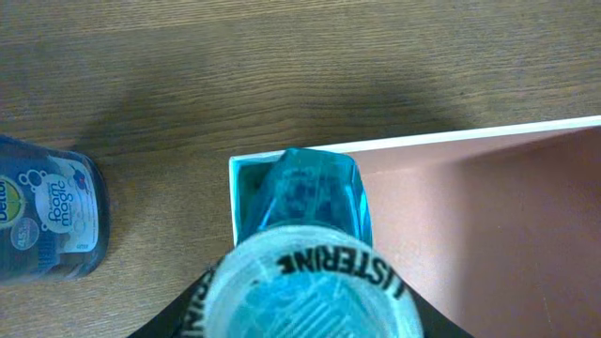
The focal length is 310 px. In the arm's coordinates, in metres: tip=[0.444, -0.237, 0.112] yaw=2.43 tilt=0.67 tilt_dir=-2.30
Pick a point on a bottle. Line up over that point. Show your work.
Bottle: at (310, 202)
Spot straight below the gripper: (298, 277)
Error right in the image ≈ 0.002 m
Error up in the image ≈ 0.021 m
Image right, in the arm's axes = (cos(yaw), sin(yaw)) = (cos(2.43), sin(2.43)) = (-0.757, 0.653)
Image up, in the arm's axes = (-sin(yaw), cos(yaw)) = (-0.653, -0.757)
Move = error right × image right + error up × image up = 0.002 × (-0.757, 0.653) + 0.021 × (-0.653, -0.757) = (-0.015, -0.015) m
Goal = tip + move = (0.444, -0.237) + (-0.015, -0.015) = (0.429, -0.252) m
Distance to move = √((-0.015)² + (-0.015)²) = 0.021 m
Lined up before the move (within 0.02 m)? 0.021 ≥ 0.02, so no
